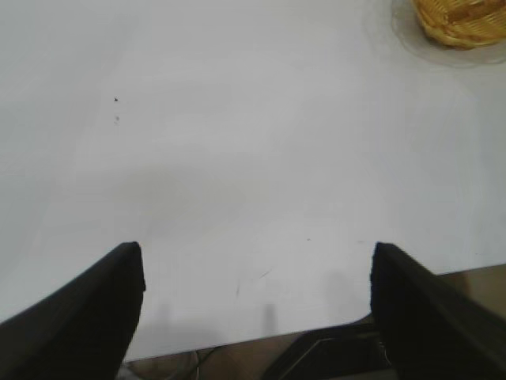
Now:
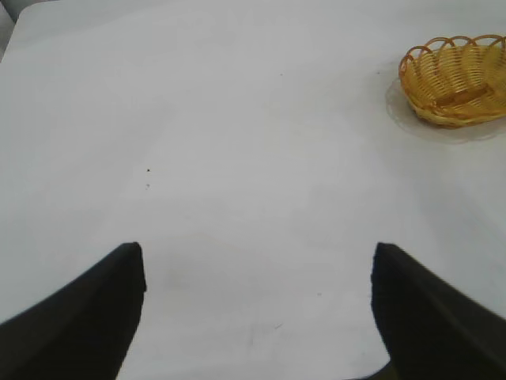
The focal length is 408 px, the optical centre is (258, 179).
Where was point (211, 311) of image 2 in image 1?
[195, 258]
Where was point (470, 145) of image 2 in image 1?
[479, 70]
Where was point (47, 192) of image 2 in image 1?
[1, 124]
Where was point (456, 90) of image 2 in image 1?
[471, 2]
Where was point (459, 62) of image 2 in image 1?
out of view
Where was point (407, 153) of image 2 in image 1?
[410, 79]
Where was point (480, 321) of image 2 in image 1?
on the gripper
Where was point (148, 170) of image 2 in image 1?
[114, 100]
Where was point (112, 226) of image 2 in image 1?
[81, 165]
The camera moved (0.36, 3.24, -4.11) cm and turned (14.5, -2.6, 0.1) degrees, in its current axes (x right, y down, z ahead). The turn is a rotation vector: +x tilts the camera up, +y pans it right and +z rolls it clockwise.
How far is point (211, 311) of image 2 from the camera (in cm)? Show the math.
In image 1: (195, 258)
Lens distortion: small
With the camera's turn undone = (195, 258) rotated by (-14.5, 2.6, -0.1) degrees = (210, 372)
Parallax in y = 372 - 311 = 61 px
Pixels from centre = 372 - 179 = 193 px
Depth = (focal length × move down - pixels from centre × move ahead) / parallax = (408 × 3.24 - 193 × (-4.11)) / 61 = (1321.92 - (-793.23)) / 61 = 2115.15 / 61 = 34.7 cm
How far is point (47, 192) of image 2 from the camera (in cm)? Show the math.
In image 1: (1, 124)
Lens distortion: small
With the camera's turn undone = (1, 124) rotated by (-14.5, 2.6, -0.1) degrees = (27, 228)
Parallax in y = 228 - 192 = 36 px
Pixels from centre = 228 - 179 = 49 px
Depth = (focal length × move down - pixels from centre × move ahead) / parallax = (408 × 3.24 - 49 × (-4.11)) / 36 = (1321.92 - (-201.39)) / 36 = 1523.31 / 36 = 42.3 cm
